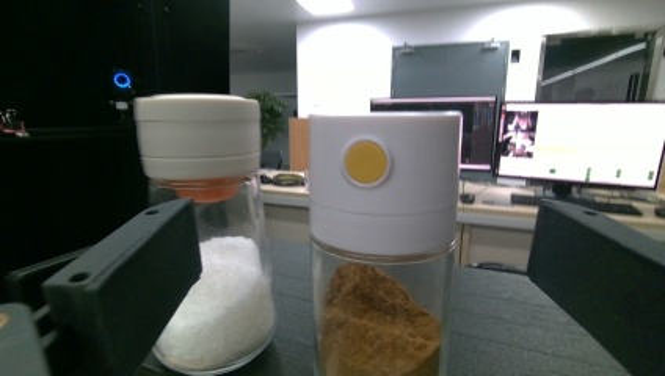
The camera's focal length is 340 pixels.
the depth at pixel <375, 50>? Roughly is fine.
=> roughly 3.42 m
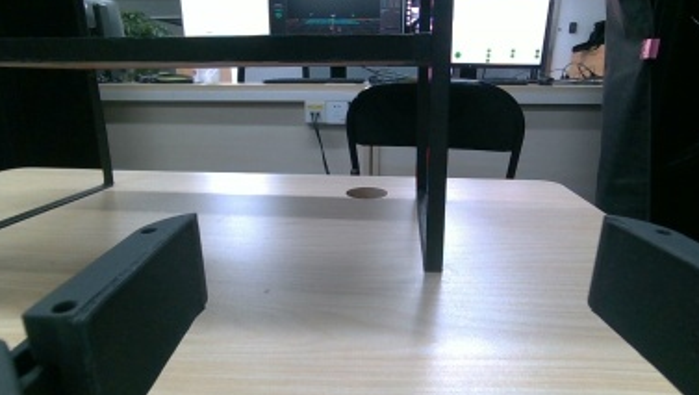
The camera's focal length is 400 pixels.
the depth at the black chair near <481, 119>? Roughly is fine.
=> roughly 0.99 m
